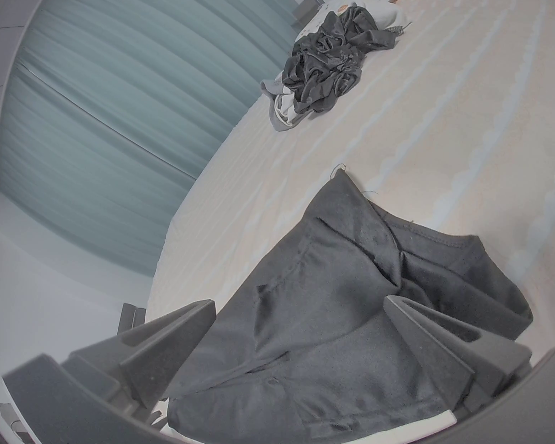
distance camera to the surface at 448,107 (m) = 0.13
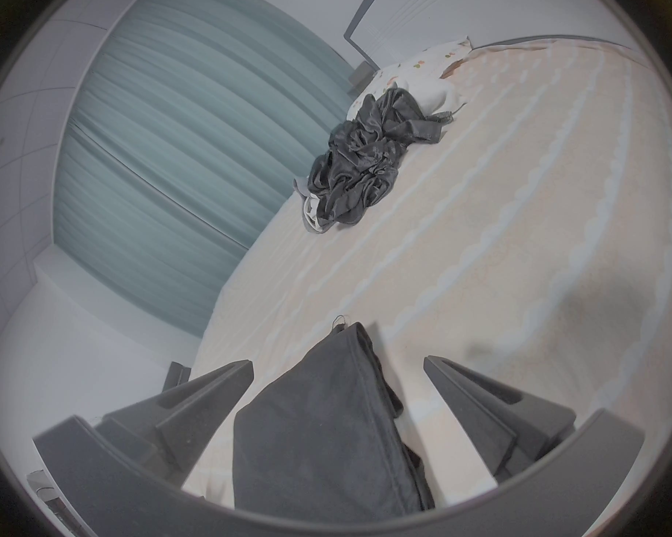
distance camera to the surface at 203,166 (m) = 1.17
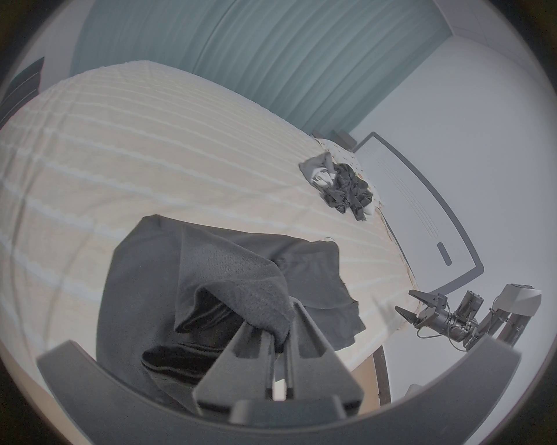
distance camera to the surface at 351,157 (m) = 1.22
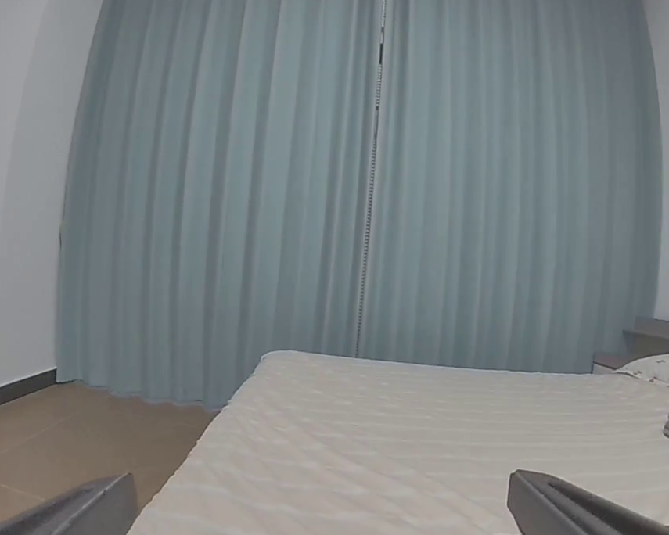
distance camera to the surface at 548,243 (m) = 1.94
